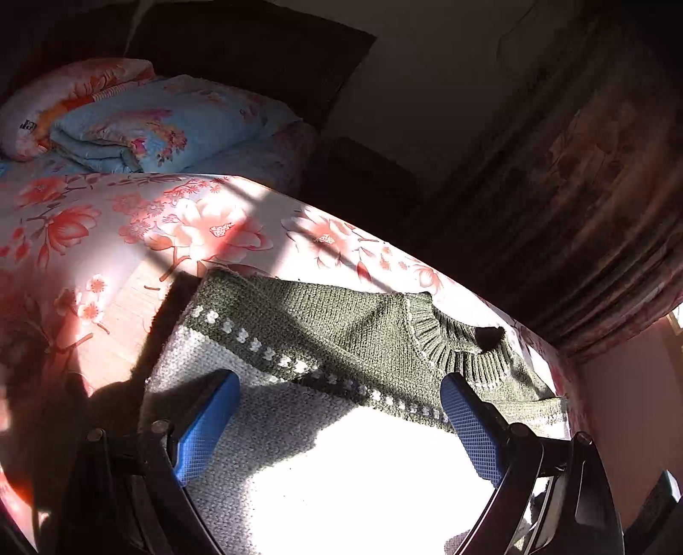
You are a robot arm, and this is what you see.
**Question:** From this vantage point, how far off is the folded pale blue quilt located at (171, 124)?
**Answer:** Around 39 cm.

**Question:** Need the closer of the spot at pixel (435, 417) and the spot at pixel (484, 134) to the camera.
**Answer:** The spot at pixel (435, 417).

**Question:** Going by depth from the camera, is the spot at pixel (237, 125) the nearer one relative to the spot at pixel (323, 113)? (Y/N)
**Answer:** Y.

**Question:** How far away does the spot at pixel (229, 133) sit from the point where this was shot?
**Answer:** Around 57 cm.

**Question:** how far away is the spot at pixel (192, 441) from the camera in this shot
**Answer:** Around 7 cm.

